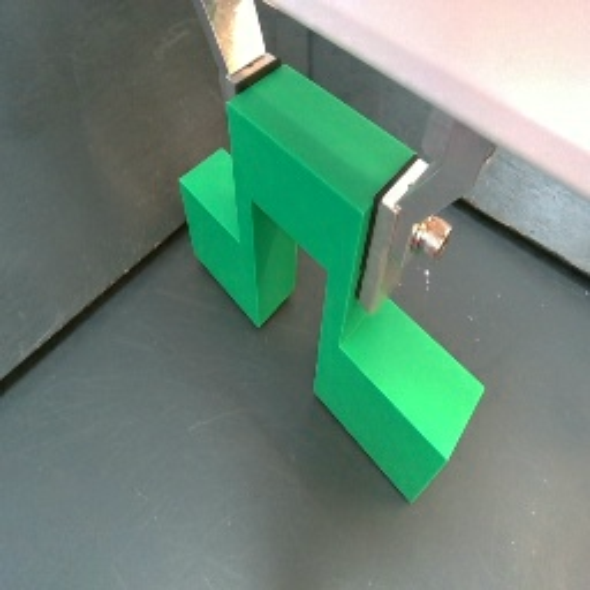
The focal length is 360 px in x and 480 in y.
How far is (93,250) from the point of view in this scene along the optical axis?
0.672 ft

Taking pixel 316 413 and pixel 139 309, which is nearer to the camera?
pixel 316 413

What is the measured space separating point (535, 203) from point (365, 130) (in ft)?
0.534

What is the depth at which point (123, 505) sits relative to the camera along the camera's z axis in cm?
16.2

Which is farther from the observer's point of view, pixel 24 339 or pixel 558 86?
pixel 24 339

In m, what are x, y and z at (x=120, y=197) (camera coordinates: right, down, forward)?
(-0.100, -0.045, 0.214)

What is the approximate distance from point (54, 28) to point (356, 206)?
190 mm

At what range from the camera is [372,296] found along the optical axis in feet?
0.447

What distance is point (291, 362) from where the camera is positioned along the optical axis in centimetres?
19.8

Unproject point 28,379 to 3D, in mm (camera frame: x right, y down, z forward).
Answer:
(-138, 33, 191)

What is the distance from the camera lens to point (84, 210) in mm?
202

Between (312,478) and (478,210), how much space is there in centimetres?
19.0

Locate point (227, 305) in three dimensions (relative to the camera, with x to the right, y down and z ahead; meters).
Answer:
(-0.036, 0.003, 0.216)

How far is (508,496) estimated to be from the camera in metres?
0.166

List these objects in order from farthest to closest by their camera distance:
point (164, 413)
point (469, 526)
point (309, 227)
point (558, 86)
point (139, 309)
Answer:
point (139, 309)
point (164, 413)
point (469, 526)
point (309, 227)
point (558, 86)

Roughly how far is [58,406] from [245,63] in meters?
0.156

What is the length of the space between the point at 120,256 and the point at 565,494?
25.0cm

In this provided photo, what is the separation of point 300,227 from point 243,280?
71 millimetres

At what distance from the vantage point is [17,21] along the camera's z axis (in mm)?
186

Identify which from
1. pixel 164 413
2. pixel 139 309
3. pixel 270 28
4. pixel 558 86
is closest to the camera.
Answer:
pixel 558 86

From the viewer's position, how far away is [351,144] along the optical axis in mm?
132

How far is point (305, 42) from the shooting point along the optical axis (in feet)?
0.976

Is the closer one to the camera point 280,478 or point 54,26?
point 280,478
